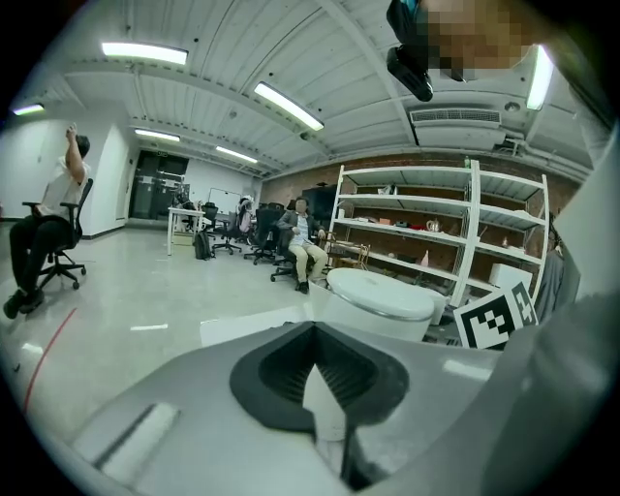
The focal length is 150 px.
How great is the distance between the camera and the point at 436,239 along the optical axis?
5.585 feet

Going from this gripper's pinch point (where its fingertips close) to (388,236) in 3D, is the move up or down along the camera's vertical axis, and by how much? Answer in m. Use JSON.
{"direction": "up", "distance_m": 0.285}

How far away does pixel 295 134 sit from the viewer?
251.1cm

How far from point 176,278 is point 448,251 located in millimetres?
3562

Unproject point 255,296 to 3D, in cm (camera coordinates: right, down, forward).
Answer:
(-59.1, 48.3, 141.2)

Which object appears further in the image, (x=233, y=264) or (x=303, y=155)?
(x=303, y=155)

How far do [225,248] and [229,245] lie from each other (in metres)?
0.331

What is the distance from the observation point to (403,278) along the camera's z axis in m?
2.155

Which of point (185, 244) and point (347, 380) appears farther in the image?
point (185, 244)

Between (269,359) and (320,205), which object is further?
(320,205)

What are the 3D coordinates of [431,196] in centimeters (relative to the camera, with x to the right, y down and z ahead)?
(186.2, -84.9, 185.1)

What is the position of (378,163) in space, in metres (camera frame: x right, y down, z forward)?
(1.286, -1.710, 2.489)

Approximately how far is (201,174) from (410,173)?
5.712 m

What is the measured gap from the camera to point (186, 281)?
128.3cm

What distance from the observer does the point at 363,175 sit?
2.213m

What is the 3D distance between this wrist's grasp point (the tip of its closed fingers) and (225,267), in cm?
226.0

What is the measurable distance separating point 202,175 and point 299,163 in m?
3.290

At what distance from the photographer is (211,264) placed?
1937 millimetres

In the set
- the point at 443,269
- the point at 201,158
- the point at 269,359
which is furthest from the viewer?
the point at 201,158

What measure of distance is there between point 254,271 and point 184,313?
1.250 meters

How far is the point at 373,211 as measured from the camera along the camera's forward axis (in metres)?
2.550

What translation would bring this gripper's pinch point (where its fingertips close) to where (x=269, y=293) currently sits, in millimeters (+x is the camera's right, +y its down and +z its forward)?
(-488, 428, 1459)

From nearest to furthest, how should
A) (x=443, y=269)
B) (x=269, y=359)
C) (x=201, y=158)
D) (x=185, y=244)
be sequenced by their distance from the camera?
(x=269, y=359) → (x=443, y=269) → (x=185, y=244) → (x=201, y=158)

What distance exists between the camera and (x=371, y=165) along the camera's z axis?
2610 mm

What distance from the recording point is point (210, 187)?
418.5 cm

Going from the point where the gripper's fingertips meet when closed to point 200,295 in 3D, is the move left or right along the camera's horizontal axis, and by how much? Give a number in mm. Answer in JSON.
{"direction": "left", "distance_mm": 1059}

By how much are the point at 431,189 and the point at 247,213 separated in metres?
3.381
